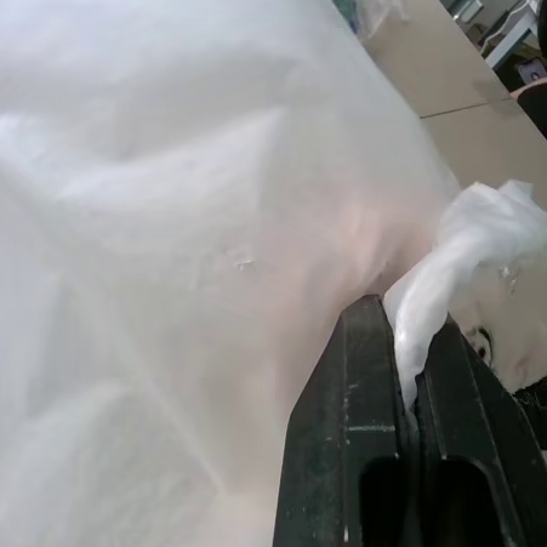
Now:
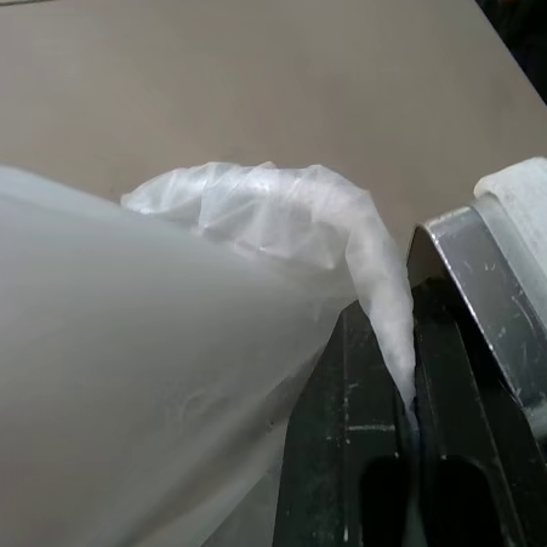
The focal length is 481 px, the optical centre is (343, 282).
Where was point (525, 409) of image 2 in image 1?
on the gripper
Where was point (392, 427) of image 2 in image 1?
on the gripper
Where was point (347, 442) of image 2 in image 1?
on the gripper
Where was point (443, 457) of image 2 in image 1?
on the gripper
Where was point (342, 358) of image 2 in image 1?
on the gripper
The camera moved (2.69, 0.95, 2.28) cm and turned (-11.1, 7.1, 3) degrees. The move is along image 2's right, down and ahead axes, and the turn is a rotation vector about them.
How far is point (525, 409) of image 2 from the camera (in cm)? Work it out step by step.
In image 1: it moves with the camera, so can't triangulate
Estimated depth ≈ 6.6 cm
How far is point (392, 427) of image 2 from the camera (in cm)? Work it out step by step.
In image 1: it moves with the camera, so can't triangulate
Estimated depth ≈ 5.9 cm
